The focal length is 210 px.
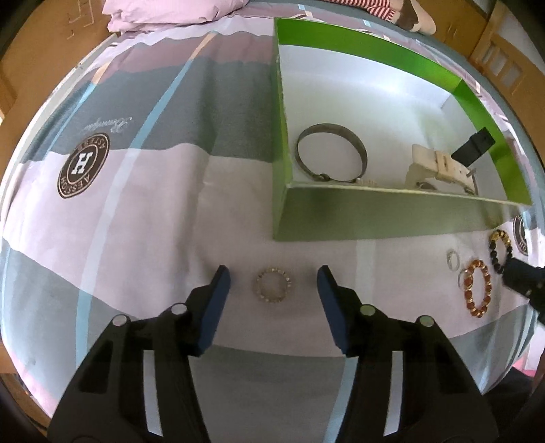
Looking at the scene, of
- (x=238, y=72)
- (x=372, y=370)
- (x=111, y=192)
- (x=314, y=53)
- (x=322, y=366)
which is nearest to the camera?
(x=372, y=370)

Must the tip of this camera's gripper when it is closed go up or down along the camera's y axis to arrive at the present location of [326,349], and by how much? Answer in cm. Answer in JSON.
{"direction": "down", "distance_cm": 4.8}

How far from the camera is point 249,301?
118 mm

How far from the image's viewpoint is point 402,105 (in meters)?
0.200

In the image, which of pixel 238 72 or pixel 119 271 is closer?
pixel 119 271

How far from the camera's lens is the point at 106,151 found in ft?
0.501

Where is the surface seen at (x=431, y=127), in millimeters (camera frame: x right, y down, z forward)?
(202, -113, 191)

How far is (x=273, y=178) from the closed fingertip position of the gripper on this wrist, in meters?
0.061

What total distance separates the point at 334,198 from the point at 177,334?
7.8 cm

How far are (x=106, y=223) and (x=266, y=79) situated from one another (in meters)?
0.212

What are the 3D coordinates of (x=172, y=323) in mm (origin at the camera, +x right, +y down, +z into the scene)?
(-39, 42, 67)

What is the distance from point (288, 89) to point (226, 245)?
16.7cm

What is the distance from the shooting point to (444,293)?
12.2 cm

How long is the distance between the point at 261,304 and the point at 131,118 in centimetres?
22.0

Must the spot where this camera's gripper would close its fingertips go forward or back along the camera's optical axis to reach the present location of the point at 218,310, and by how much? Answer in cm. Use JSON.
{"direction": "back", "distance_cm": 3.8}

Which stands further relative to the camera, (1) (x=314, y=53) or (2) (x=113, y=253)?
(1) (x=314, y=53)

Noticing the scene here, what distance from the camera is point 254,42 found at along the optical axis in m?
0.238

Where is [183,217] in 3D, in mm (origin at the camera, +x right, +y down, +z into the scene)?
(-59, 1, 131)

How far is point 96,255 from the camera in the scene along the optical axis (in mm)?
117

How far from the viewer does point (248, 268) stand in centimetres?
12.5

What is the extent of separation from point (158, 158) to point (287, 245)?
12.4cm

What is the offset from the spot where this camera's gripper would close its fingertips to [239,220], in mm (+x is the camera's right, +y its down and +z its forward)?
(-21, -32, 5)

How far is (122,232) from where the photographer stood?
126 millimetres

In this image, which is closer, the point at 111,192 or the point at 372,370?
the point at 372,370

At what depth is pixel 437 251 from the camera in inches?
5.34

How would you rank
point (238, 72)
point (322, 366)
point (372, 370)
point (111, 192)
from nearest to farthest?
point (372, 370) → point (322, 366) → point (111, 192) → point (238, 72)

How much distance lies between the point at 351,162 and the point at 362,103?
0.299 ft
